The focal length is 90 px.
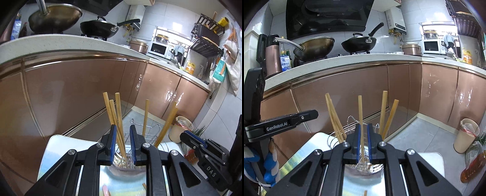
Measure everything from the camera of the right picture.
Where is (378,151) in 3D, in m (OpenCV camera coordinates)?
(0.013, 0.045, 0.074)

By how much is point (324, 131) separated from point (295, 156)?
0.217 metres

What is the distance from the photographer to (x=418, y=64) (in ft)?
2.565

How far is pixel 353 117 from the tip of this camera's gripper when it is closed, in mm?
400

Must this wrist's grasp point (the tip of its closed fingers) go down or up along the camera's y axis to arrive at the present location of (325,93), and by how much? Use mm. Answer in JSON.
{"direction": "up", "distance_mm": 78}

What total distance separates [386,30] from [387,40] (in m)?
0.181

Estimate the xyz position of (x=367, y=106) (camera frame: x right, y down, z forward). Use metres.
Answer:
(0.025, 0.028, 0.567)

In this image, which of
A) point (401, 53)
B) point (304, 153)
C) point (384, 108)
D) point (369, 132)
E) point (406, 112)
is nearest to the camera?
point (369, 132)

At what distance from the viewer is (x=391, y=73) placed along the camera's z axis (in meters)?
0.602

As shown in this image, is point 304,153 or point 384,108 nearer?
point 384,108

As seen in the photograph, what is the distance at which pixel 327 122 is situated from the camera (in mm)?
455

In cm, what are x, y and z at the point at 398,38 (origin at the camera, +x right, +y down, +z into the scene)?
(59.1, -107.8, 123.6)

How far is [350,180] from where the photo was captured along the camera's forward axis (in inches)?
8.17

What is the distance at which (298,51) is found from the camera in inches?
16.35

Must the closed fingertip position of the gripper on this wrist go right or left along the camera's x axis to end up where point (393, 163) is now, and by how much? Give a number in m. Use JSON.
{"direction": "right", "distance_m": 0.020}

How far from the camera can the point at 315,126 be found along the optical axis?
1.383 feet

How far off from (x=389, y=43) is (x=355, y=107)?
1.237m

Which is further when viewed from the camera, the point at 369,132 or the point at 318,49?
the point at 318,49

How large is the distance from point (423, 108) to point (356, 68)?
0.998 metres

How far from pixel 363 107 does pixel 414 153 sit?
490 mm

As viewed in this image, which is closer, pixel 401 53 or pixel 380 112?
pixel 380 112

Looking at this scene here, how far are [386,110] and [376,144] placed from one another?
614mm

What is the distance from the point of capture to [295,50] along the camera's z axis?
0.406m

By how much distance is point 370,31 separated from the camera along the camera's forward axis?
0.972 meters

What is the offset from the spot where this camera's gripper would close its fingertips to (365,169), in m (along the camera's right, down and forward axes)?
(0.004, 0.124, 0.047)

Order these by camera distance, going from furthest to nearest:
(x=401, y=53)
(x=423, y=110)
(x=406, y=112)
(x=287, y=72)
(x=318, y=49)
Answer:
1. (x=401, y=53)
2. (x=423, y=110)
3. (x=406, y=112)
4. (x=318, y=49)
5. (x=287, y=72)

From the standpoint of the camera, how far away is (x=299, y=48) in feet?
1.249
